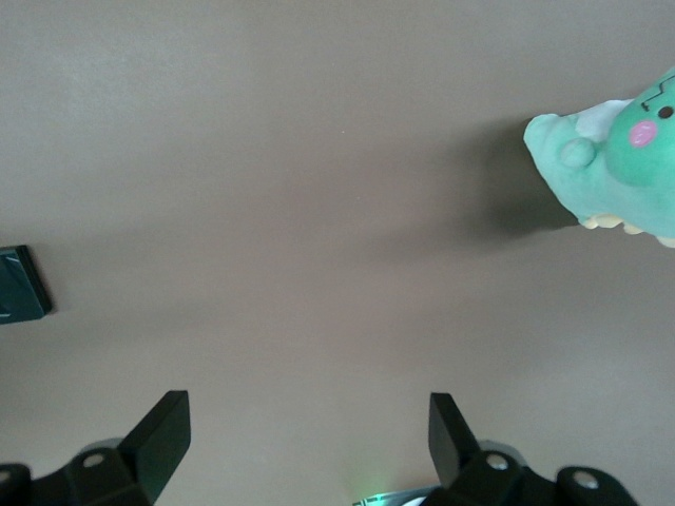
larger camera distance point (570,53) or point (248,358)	point (248,358)
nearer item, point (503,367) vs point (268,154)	point (268,154)
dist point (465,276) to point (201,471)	44.5 cm
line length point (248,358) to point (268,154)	24.9 cm
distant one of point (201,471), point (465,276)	point (201,471)
